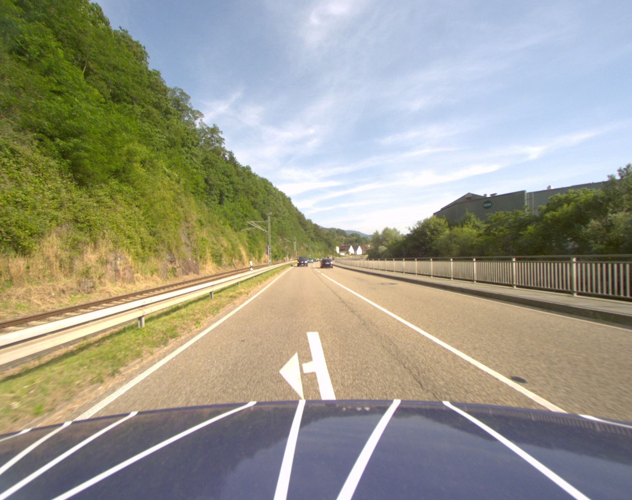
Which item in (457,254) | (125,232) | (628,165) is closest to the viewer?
(125,232)

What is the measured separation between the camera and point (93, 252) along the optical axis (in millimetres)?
15105

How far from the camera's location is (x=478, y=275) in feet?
42.6

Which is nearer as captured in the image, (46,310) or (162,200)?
(46,310)

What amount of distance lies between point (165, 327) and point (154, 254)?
707 inches

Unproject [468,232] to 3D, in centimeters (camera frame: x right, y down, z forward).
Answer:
(2991, -341, 5736)

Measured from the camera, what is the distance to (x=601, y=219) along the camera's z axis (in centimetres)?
3209

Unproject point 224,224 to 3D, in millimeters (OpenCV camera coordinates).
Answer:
(-17264, -4604, 51654)

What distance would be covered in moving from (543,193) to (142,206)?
76350 millimetres

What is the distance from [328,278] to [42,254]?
53.6ft

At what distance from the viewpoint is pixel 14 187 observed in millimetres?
11241

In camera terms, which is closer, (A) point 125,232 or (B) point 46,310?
(B) point 46,310

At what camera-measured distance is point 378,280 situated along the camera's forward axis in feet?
61.6

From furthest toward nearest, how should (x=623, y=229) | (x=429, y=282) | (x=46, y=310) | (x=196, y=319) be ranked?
(x=623, y=229) → (x=429, y=282) → (x=46, y=310) → (x=196, y=319)

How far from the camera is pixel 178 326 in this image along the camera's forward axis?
621 centimetres

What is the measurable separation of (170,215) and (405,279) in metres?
22.7

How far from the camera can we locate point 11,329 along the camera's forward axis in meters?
7.10

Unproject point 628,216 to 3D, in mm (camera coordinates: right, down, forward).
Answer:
(26944, -2844, 25841)

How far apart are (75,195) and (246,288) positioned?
1114 cm

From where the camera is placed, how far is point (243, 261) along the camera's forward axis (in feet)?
173

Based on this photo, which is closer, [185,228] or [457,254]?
[185,228]

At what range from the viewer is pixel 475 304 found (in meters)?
9.27

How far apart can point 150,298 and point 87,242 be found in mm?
5284
